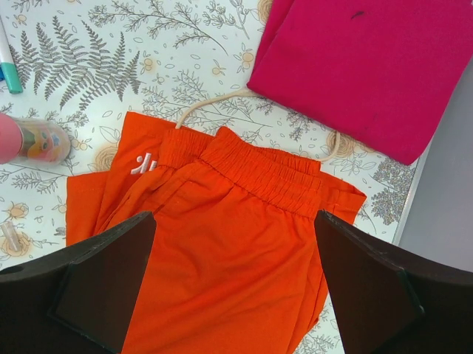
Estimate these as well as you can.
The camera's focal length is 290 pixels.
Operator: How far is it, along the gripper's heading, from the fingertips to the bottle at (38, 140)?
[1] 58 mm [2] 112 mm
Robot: [2]
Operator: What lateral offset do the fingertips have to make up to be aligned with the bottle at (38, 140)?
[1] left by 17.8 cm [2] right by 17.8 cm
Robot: [1]
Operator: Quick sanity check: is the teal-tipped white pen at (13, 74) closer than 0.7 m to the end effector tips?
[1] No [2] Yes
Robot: [2]
